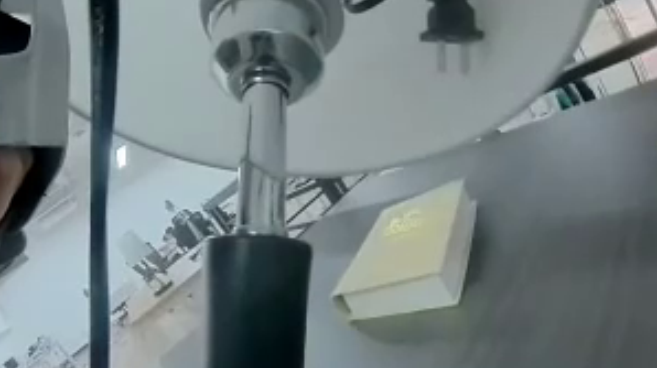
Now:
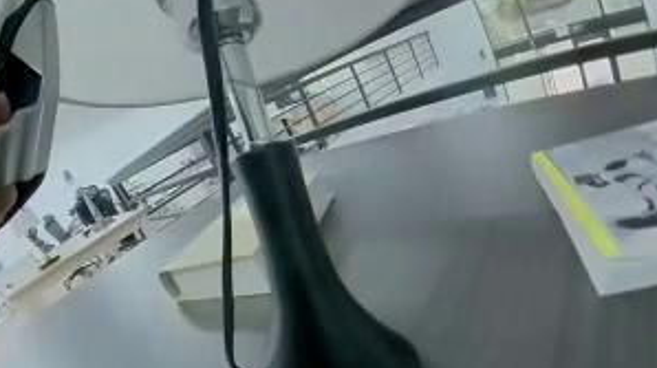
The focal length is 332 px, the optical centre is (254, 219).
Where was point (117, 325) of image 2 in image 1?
hidden
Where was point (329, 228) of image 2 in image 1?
[483, 237]
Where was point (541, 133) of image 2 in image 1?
[652, 122]
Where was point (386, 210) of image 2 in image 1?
[535, 216]
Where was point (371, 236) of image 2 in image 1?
[530, 244]
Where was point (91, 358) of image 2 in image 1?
out of view
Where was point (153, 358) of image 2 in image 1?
out of view
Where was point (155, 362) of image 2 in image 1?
out of view
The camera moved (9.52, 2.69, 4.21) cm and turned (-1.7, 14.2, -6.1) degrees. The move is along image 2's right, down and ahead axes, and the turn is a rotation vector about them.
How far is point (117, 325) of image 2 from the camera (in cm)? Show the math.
Same point in image 1: hidden, so can't triangulate
Depth by eye ≈ 43.0 cm
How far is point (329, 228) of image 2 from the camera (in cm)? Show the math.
Same point in image 1: (483, 237)
Lens distortion: too large to triangulate
Depth by eye ≈ 38.9 cm
